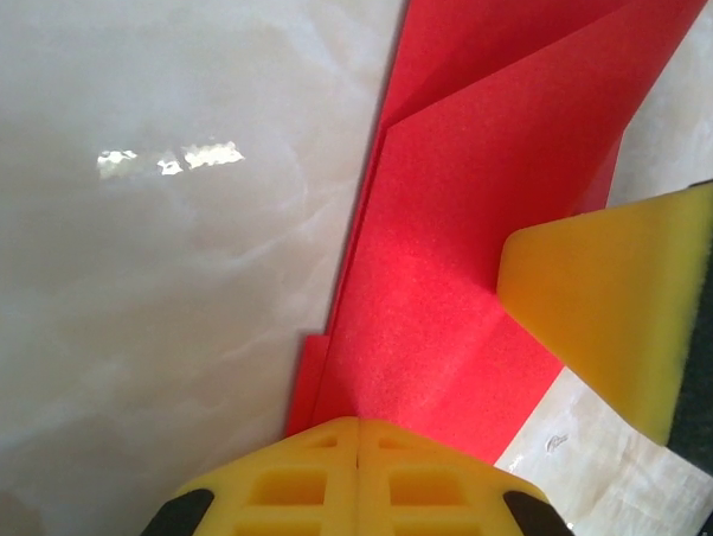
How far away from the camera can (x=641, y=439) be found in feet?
0.709

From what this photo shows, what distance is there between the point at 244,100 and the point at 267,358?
0.135ft

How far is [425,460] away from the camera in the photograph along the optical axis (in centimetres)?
7.2

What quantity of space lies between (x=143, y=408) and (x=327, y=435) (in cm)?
3.1

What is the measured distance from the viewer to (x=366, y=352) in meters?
0.091

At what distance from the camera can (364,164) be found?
0.082m

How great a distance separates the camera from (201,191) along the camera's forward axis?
6.6 cm

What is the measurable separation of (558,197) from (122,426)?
109 millimetres

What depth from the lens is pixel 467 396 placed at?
115mm

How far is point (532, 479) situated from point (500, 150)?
0.112m

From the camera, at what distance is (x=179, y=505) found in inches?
2.36

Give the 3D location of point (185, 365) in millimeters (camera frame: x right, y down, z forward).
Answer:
(-26, 15, 70)

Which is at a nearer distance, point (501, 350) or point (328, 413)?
point (328, 413)

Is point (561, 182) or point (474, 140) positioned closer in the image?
point (474, 140)

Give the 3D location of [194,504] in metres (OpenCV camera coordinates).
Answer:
(-0.021, 0.031, 0.060)

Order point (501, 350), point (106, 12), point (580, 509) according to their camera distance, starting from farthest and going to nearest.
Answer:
point (580, 509), point (501, 350), point (106, 12)

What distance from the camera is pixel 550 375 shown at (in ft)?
0.453

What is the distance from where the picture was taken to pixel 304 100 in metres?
0.073

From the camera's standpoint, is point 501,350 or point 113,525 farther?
point 501,350

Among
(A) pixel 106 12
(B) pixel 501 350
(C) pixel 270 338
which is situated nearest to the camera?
(A) pixel 106 12

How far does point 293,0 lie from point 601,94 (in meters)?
0.092

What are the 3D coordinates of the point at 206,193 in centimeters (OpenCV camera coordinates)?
(-2.1, -1.1, 6.6)

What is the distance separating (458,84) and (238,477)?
0.079m
